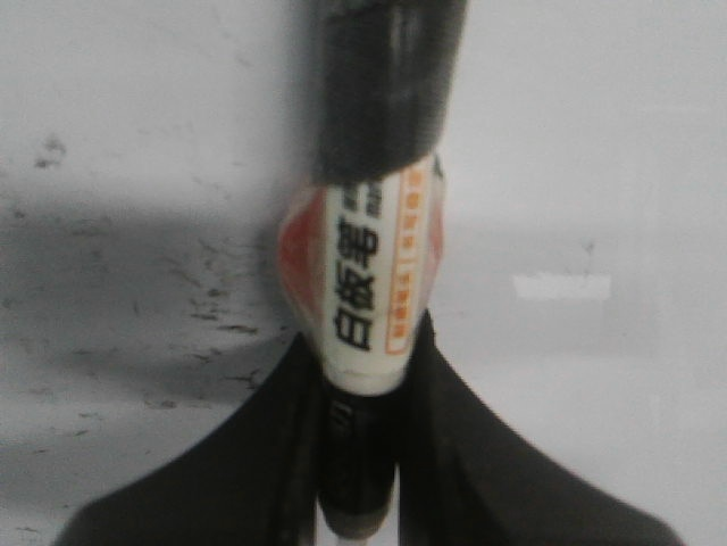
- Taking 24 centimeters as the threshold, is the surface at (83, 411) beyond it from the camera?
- no
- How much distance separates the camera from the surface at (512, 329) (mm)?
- Maybe 123 millimeters.
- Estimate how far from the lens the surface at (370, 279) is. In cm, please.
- I'd estimate 8.4 centimeters.
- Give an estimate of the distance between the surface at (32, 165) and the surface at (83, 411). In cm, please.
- That's roughly 6.8 centimeters.
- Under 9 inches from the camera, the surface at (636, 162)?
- yes
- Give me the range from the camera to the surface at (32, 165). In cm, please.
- Somewhere near 10.0 centimeters.
